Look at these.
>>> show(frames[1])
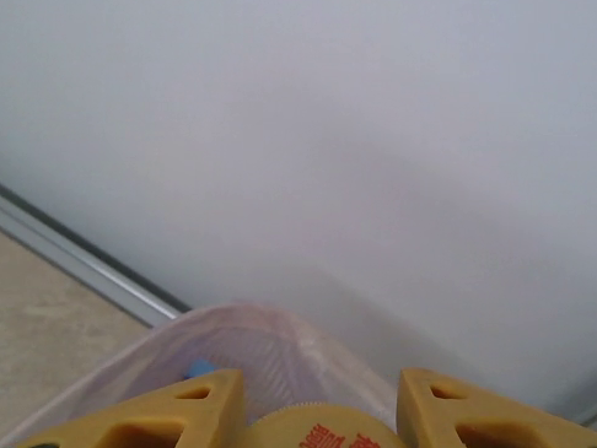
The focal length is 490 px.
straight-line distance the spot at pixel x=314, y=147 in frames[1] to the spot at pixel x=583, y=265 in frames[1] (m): 0.29
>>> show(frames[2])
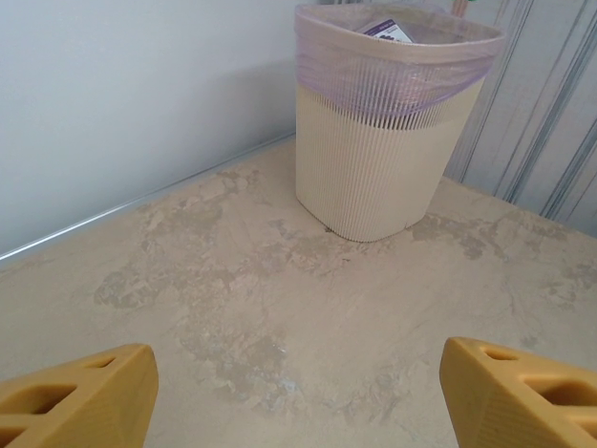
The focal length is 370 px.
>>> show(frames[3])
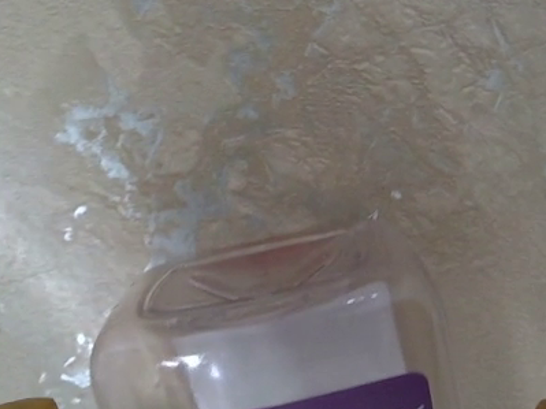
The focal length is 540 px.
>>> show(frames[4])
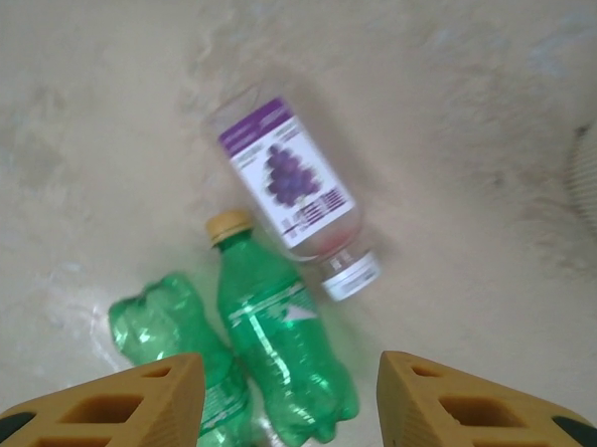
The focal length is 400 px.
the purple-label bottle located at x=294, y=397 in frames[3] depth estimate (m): 0.09
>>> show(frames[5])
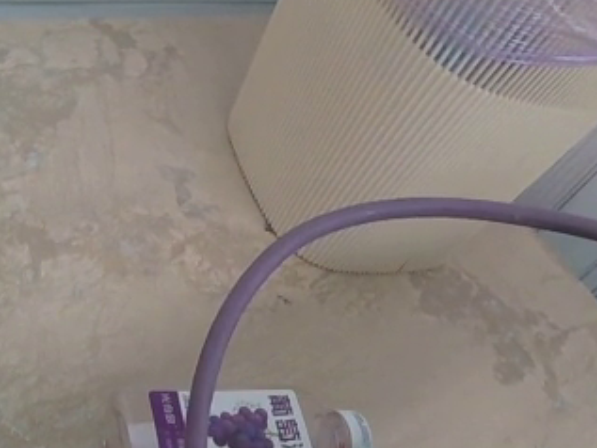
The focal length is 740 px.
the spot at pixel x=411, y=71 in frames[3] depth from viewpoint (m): 0.12
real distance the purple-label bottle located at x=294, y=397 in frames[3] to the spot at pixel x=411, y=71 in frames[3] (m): 0.07
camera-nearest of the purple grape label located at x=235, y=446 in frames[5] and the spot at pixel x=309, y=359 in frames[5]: purple grape label located at x=235, y=446 in frames[5]
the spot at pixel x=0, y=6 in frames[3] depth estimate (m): 0.12
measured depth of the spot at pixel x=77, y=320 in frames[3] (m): 0.13
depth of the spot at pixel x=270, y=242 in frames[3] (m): 0.13
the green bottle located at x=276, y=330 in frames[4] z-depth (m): 0.24
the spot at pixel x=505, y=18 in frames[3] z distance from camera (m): 0.12
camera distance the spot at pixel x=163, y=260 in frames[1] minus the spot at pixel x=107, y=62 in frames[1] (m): 0.13
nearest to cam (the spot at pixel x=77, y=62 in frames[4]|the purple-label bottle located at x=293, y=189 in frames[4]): purple-label bottle located at x=293, y=189 in frames[4]
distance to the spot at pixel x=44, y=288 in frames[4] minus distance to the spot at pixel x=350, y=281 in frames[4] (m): 0.05
